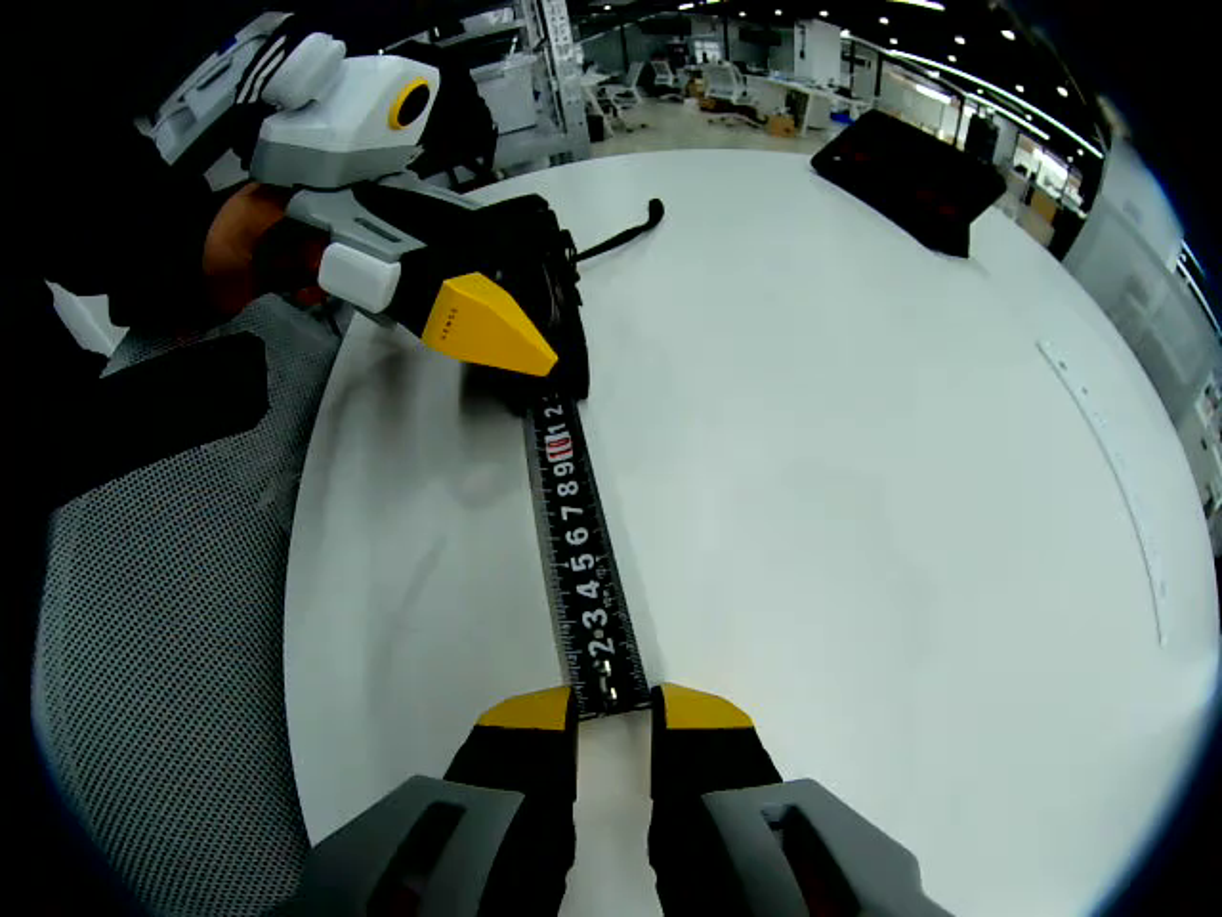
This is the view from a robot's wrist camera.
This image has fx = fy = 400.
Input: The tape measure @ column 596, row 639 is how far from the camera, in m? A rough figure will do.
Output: 0.11 m.
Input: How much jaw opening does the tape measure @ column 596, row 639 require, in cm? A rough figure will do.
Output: Maybe 2 cm.
